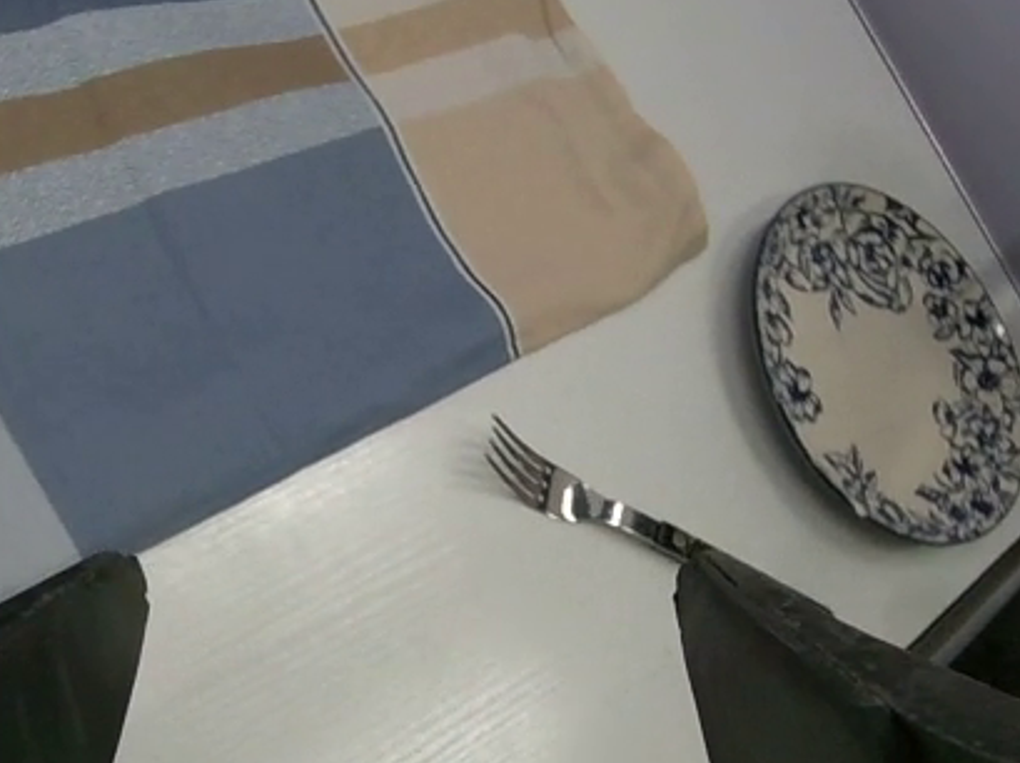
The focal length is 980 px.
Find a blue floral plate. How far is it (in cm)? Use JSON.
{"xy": [886, 355], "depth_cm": 56.0}
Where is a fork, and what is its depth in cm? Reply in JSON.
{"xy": [537, 482], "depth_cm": 43.1}
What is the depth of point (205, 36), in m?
0.412
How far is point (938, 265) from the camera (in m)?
0.595
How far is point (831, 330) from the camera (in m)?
0.545
